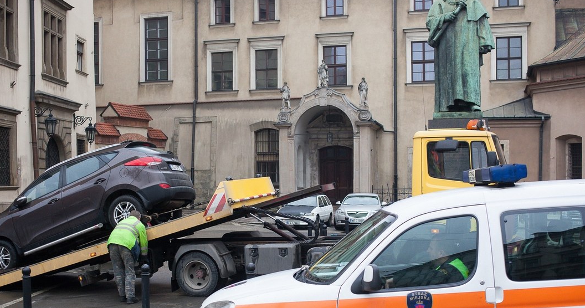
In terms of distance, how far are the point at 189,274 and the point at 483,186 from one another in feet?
20.5

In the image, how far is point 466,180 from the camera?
620 centimetres

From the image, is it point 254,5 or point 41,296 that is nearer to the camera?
point 41,296

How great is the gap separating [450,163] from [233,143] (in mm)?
24823

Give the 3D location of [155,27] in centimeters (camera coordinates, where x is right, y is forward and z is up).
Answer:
(-732, 3529, 675)

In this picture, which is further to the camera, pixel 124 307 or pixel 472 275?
pixel 124 307

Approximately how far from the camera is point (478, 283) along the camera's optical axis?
4772 millimetres

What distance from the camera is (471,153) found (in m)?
9.74

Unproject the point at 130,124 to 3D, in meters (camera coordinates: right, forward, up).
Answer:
(-7.39, 30.14, 1.33)

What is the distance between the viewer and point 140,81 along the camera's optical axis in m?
35.1

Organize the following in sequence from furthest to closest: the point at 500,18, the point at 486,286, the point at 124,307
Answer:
the point at 500,18
the point at 124,307
the point at 486,286

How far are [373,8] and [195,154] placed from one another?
38.3 ft

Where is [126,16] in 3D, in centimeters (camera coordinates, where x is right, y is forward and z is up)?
(-892, 3543, 738)

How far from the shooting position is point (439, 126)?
11.8 meters

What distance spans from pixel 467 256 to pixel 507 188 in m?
0.70

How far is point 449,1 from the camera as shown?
469 inches

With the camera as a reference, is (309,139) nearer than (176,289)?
No

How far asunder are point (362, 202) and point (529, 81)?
11317mm

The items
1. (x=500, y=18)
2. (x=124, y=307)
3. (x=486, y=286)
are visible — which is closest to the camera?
(x=486, y=286)

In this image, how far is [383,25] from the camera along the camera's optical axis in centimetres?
3239

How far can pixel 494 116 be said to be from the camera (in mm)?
26757

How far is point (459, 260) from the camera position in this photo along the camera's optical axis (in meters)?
4.89

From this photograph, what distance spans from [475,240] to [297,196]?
5.60m
